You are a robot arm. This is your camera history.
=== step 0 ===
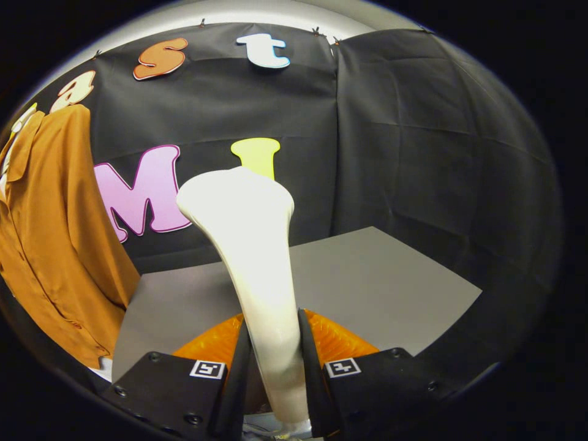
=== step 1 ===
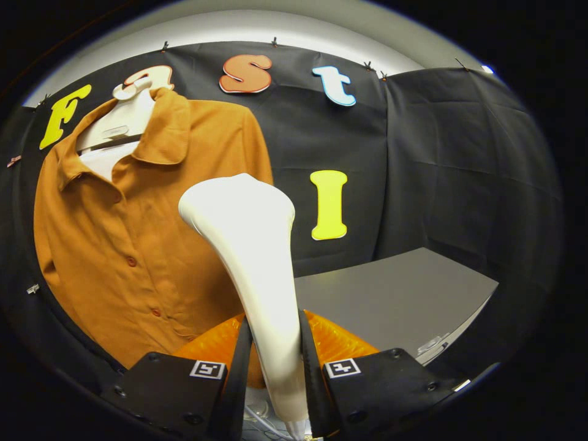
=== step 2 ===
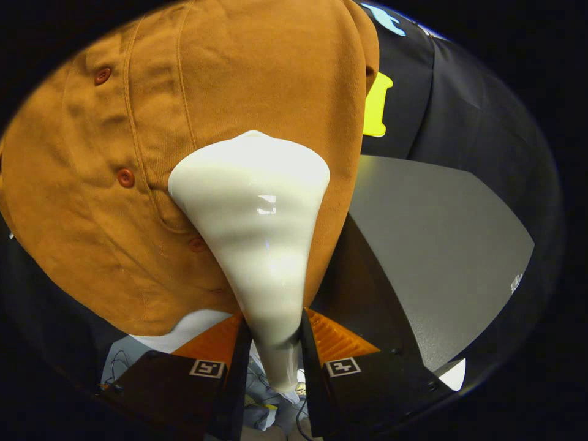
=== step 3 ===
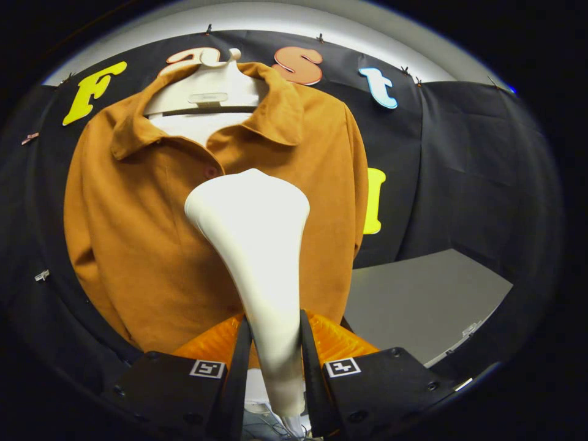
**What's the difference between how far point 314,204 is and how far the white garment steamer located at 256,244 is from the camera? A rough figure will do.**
With the white garment steamer located at 256,244 set to zero depth, point 314,204 sits at 4 inches.

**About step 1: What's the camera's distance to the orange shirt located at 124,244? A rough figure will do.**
The orange shirt located at 124,244 lies at roughly 7 inches from the camera.

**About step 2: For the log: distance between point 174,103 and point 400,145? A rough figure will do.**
Point 174,103 and point 400,145 are 37 inches apart.

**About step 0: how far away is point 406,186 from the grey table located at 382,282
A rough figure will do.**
The distance from the grey table located at 382,282 to point 406,186 is 23 inches.

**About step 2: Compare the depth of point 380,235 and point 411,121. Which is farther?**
Of point 380,235 and point 411,121, the more distant from the viewpoint is point 411,121.

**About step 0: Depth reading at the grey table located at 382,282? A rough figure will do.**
The camera is separated from the grey table located at 382,282 by 10 inches.

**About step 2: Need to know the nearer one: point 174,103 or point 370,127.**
Looking at point 174,103 and point 370,127, the camera sits closer to point 174,103.

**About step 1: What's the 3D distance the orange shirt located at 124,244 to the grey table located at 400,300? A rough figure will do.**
The segment joining the orange shirt located at 124,244 and the grey table located at 400,300 has a length of 18 inches.

